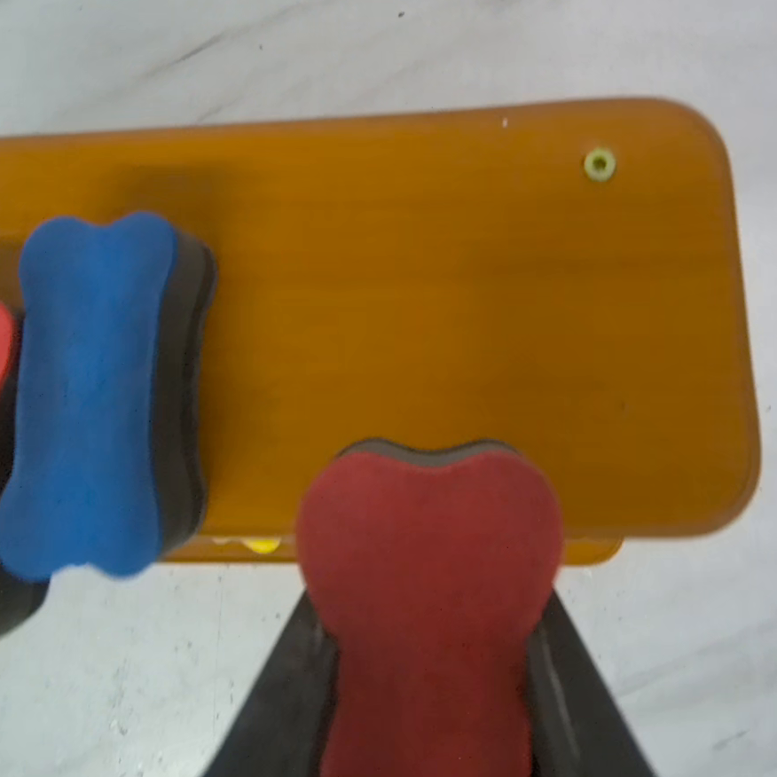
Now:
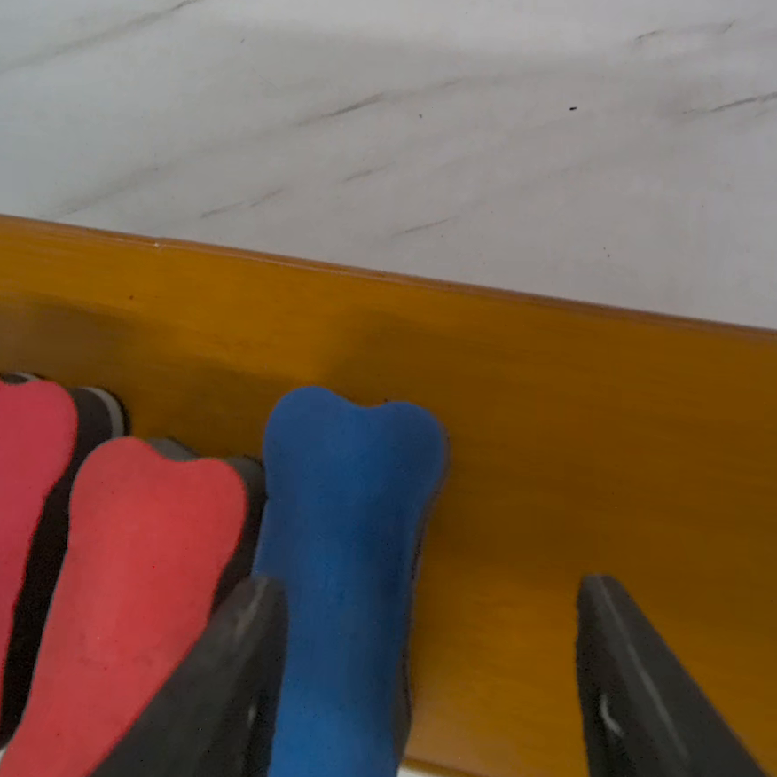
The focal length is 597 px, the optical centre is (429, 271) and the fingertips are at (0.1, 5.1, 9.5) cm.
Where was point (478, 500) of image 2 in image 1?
[244, 304]
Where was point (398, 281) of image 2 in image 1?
[155, 135]
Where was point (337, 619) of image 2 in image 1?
[97, 398]
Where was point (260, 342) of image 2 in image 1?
[40, 213]
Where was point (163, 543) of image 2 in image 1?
out of view
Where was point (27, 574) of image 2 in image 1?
out of view
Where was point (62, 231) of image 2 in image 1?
out of view
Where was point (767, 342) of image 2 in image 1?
[475, 119]
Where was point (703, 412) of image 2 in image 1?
[425, 188]
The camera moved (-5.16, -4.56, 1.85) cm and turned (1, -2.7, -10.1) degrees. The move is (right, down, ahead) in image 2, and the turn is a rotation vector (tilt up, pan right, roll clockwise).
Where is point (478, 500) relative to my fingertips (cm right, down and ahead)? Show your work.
Match in image 1: (244, 304)
Lens distortion: small
With the camera's turn undone = (244, 304) rotated by (-1, 2.7, 10.1) degrees = (270, 284)
Shift in y = 284 − 500 = -216 px
Pixels from centre = 284 − 271 = 13 px
Depth = (focal length × move down − pixels from centre × move ahead) ÷ shift = (597 × (-4.56) − 13 × 1.85) ÷ (-216) = (-2722.32 − 24.05) ÷ (-216) = -2746.37 ÷ (-216) = 12.7 cm
Right of the camera ≈ 1.1 cm
Down from the camera ≈ 4.6 cm
Offset = (right, down, depth) − fingertips = (1.1, 4.6, 12.7) − (0.1, 5.1, 9.5) = (1.0, -0.5, 3.2) cm
Between the fingers? no
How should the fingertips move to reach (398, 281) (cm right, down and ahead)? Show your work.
Match in image 1: (155, 135)
Lens distortion: small
With the camera's turn undone = (155, 135) rotated by (-1, 2.7, 10.1) degrees = (216, 106)
Shift in x = 216 − 398 = -182 px
Pixels from centre = 216 − 429 = -213 px
Depth = (focal length × move right − pixels from centre × move ahead) ÷ shift = (597 × (-5.16) − (-213) × 1.85) ÷ (-182) = (-3080.52 − (-394.05)) ÷ (-182) = -2686.47 ÷ (-182) = 14.8 cm
Right of the camera = (x − centre x) × depth ÷ focal length = (398 − 429) × 14.8 ÷ 597 = -0.8 cm
Down from the camera = (y − centre y) × depth ÷ focal length = (281 − 271) × 14.8 ÷ 597 = 0.2 cm
Offset = (right, down, depth) − fingertips = (-0.8, 0.2, 14.8) − (0.1, 5.1, 9.5) = (-0.9, -4.9, 5.3) cm
Between the fingers? no
